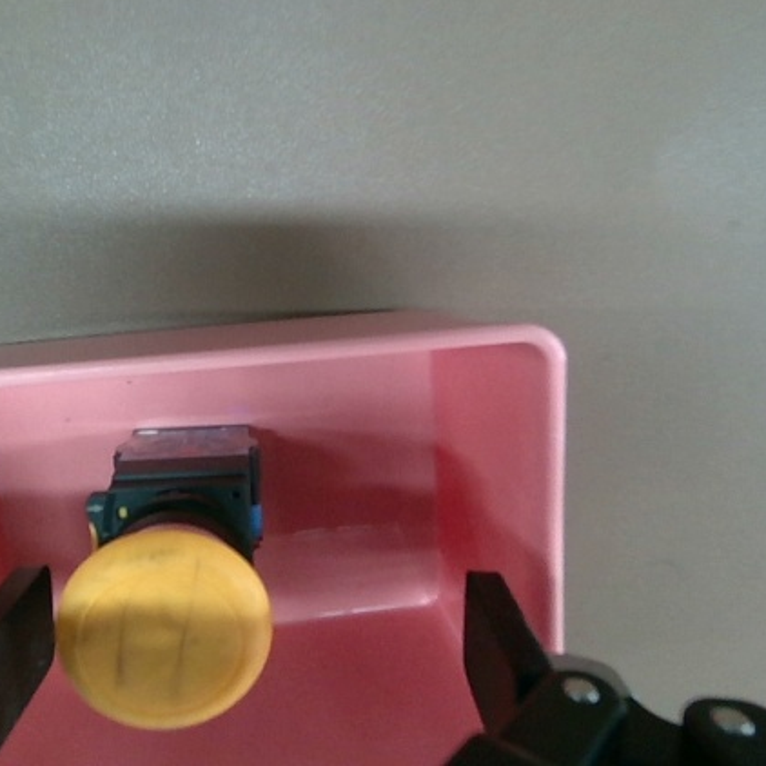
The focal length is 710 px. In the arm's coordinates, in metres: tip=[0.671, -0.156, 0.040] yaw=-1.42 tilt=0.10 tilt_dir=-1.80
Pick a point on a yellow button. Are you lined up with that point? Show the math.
Yellow button: pixel (166, 630)
Spot straight below the gripper: (260, 523)
Offset right in the image ≈ -0.018 m
Offset up in the image ≈ 0.016 m (as if seen from straight overhead; perspective puts the point's pixel below the landing spot)
Image right, in the arm's axes = (cos(yaw), sin(yaw)) = (cos(-1.42), sin(-1.42)) = (0.150, -0.989)
Image up, in the arm's axes = (-sin(yaw), cos(yaw)) = (0.989, 0.150)
Move = offset right × image right + offset up × image up = -0.018 × (0.150, -0.989) + 0.016 × (0.989, 0.150) = (0.013, 0.020) m
Target = tip + move = (0.671, -0.156) + (0.013, 0.020) = (0.684, -0.136) m
Length of the move = √(0.013² + 0.020²) = 0.024 m
Lined up (within 0.02 m)? 0.024 ≥ 0.02, so no
